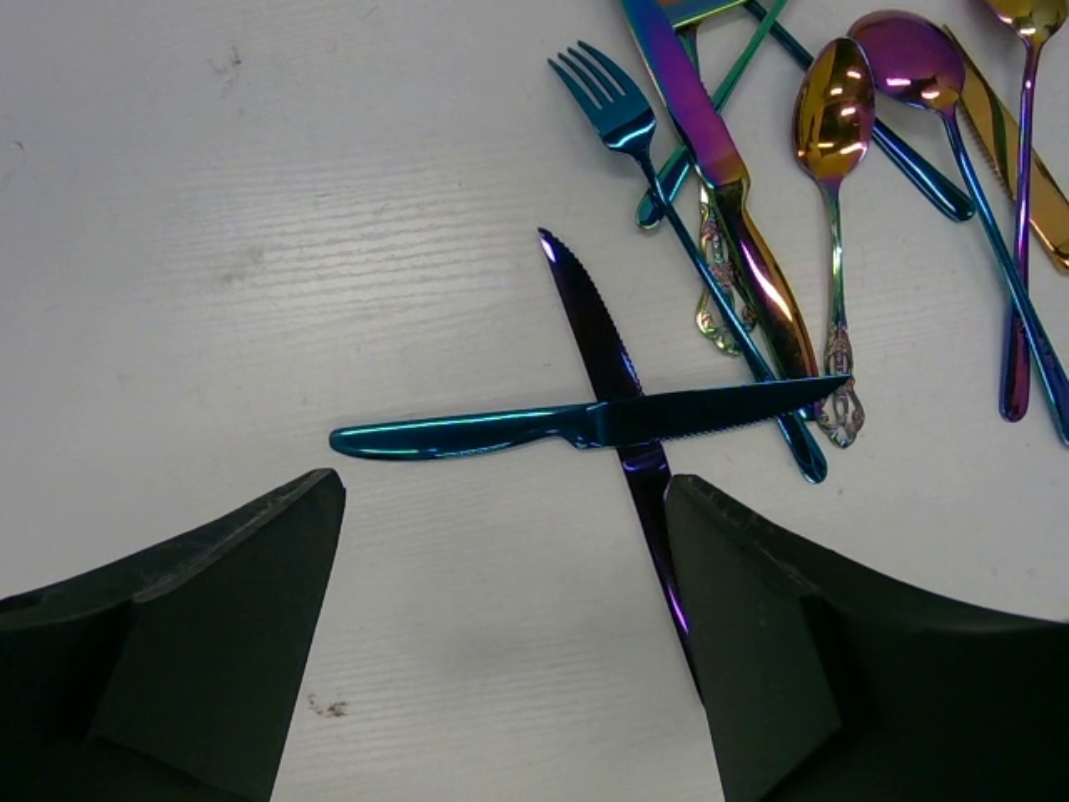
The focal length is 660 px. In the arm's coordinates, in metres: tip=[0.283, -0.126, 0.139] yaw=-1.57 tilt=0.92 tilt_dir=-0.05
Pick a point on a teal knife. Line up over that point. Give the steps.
Teal knife: at (501, 430)
Where the gripper would land: (497, 463)
Gap right in the image ≈ 0.001 m
Gap up in the image ≈ 0.014 m
Image right, in the arm's axes = (cos(yaw), sin(yaw)) = (cos(-1.57), sin(-1.57)) = (0.001, -1.000)
Image up, in the arm's axes = (-sin(yaw), cos(yaw)) = (1.000, 0.001)
Move = gap right × image right + gap up × image up = 0.001 × (0.001, -1.000) + 0.014 × (1.000, 0.001) = (0.014, -0.001) m
Goal = tip + move = (0.283, -0.126) + (0.014, -0.001) = (0.297, -0.127) m
Length of the move = √(0.014² + (-0.001)²) = 0.014 m
Lined up to begin with (within 0.02 m)? 0.014 < 0.02, so yes
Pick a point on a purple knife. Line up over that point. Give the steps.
Purple knife: at (585, 318)
Where the gripper would land: (497, 463)
Gap right in the image ≈ 0.036 m
Gap up in the image ≈ 0.060 m
Image right, in the arm's axes = (cos(yaw), sin(yaw)) = (cos(-1.57), sin(-1.57)) = (0.001, -1.000)
Image up, in the arm's axes = (-sin(yaw), cos(yaw)) = (1.000, 0.001)
Move = gap right × image right + gap up × image up = 0.036 × (0.001, -1.000) + 0.060 × (1.000, 0.001) = (0.060, -0.036) m
Goal = tip + move = (0.283, -0.126) + (0.060, -0.036) = (0.343, -0.162) m
Length of the move = √(0.060² + (-0.036)²) = 0.070 m
Lined up to begin with (within 0.02 m)? 0.070 ≥ 0.02, so no
